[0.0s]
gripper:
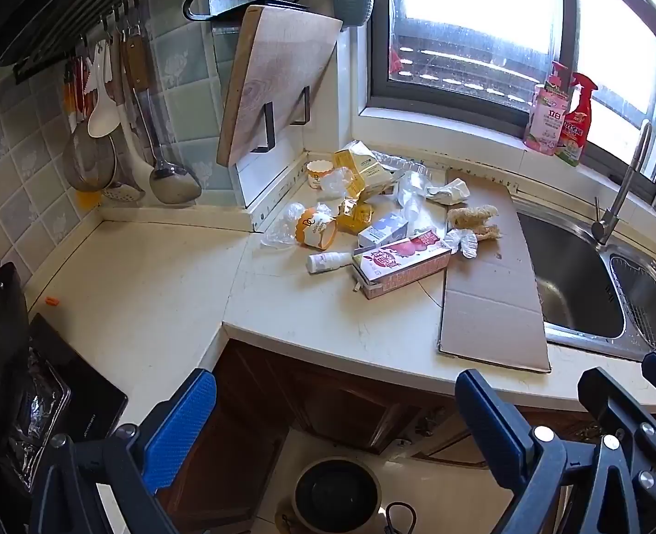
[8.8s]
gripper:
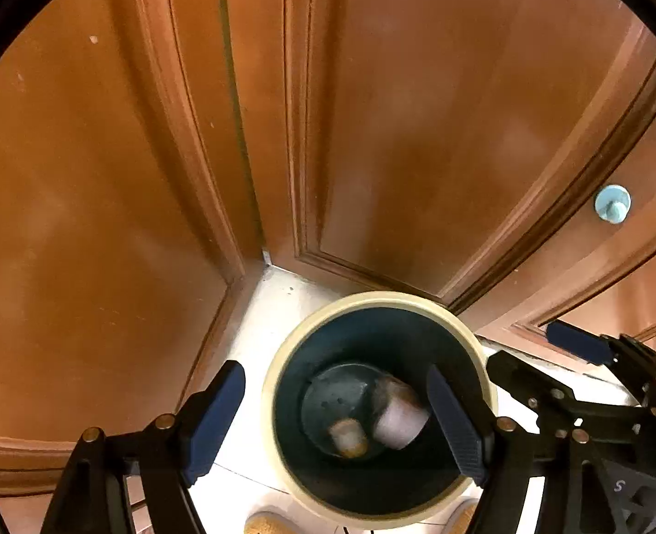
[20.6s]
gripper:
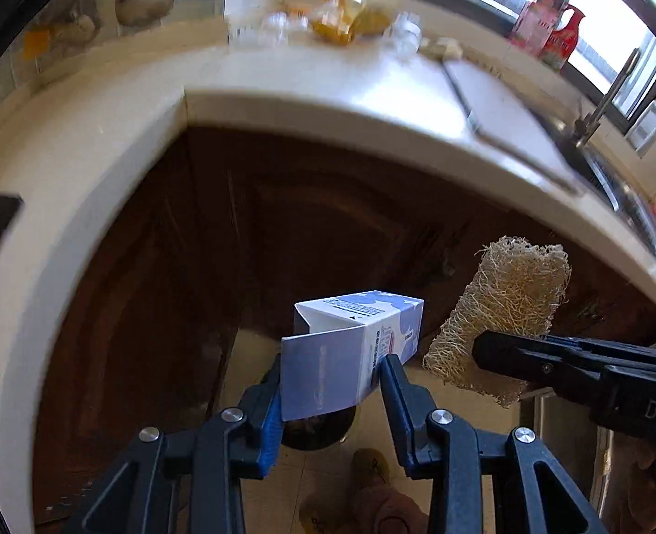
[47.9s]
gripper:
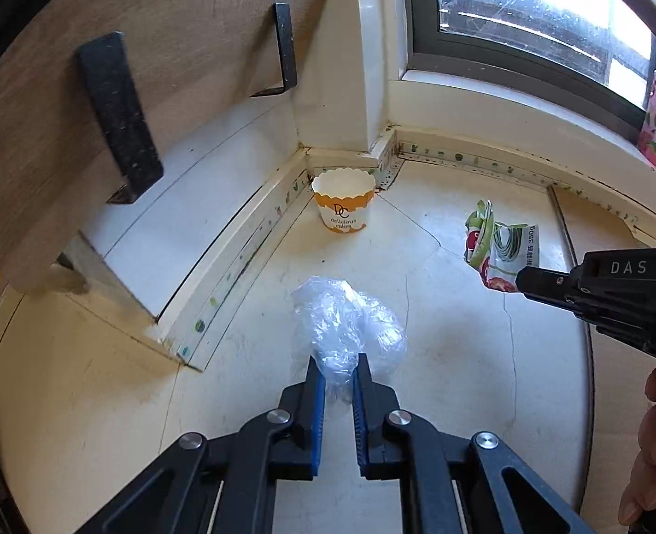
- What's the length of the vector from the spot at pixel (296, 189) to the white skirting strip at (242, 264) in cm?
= 11.4
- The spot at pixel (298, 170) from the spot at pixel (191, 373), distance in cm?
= 23.5
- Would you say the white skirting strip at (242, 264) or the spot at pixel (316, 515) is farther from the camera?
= white skirting strip at (242, 264)
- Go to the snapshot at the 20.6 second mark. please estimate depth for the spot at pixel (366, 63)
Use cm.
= 28.8
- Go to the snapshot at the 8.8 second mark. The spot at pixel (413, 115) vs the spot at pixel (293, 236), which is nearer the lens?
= spot at pixel (413, 115)
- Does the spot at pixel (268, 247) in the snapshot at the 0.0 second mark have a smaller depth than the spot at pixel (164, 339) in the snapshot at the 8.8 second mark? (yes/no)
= no
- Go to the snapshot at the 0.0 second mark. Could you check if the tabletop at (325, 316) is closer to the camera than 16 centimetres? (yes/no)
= no
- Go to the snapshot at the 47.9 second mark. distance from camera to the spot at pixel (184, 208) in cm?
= 18.7
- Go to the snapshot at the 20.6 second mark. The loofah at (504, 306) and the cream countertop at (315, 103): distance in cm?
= 20.0
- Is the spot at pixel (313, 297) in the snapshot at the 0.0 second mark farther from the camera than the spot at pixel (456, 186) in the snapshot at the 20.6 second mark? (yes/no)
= yes
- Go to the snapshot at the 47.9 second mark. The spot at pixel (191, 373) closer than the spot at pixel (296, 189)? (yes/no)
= yes
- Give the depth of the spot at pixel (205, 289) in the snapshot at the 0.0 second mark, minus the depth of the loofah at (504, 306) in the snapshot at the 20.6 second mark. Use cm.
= 26.8
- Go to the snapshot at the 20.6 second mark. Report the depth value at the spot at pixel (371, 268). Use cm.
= 39.9
